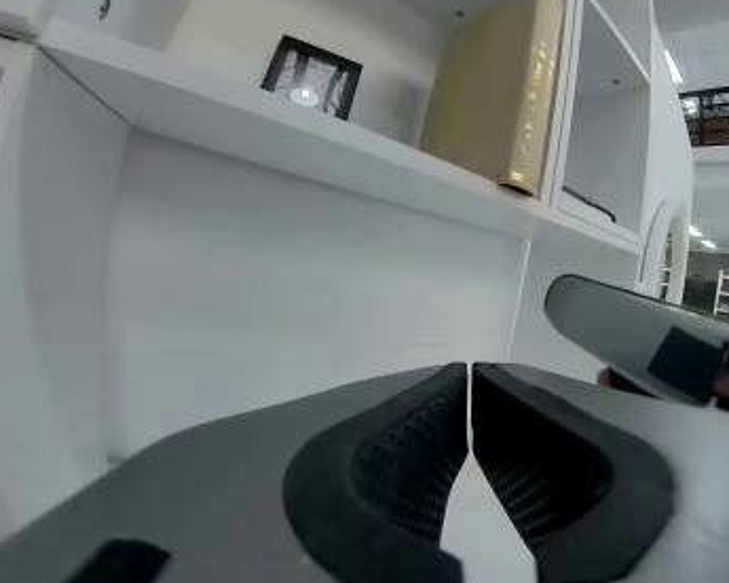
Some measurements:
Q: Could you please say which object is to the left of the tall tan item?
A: A small dark-framed picture
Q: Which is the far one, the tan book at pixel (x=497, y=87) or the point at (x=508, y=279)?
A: the point at (x=508, y=279)
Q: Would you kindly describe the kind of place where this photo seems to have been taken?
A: Indoors, at a shelving unit
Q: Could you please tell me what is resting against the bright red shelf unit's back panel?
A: The shelf unit is actually white, not red.
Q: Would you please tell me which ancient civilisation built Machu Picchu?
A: Machu Picchu was built by the Inca civilisation.
